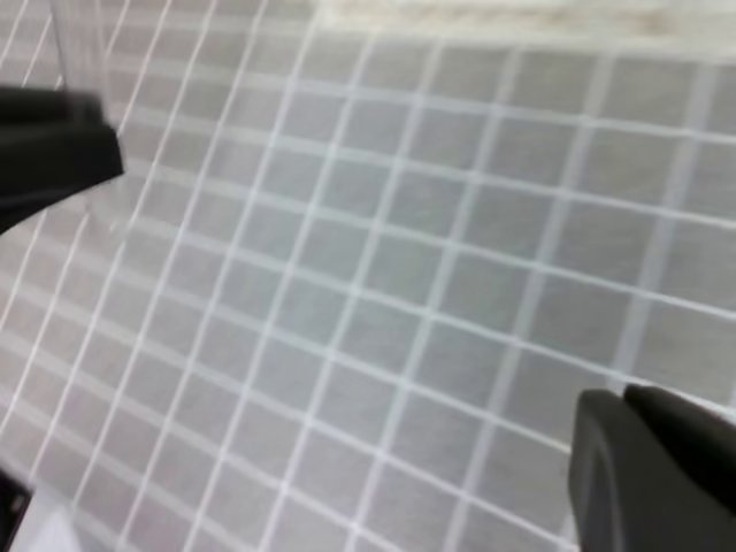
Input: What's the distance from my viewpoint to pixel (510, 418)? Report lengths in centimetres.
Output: The depth is 32.9 centimetres.
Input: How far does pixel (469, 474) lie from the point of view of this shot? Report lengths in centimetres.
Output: Close to 33.1 centimetres.
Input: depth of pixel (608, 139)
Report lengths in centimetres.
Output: Close to 33.7 centimetres.
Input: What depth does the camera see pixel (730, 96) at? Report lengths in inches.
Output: I'd estimate 12.4 inches.
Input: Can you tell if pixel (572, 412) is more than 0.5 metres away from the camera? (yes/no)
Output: no
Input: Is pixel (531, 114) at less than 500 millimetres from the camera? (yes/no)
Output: yes
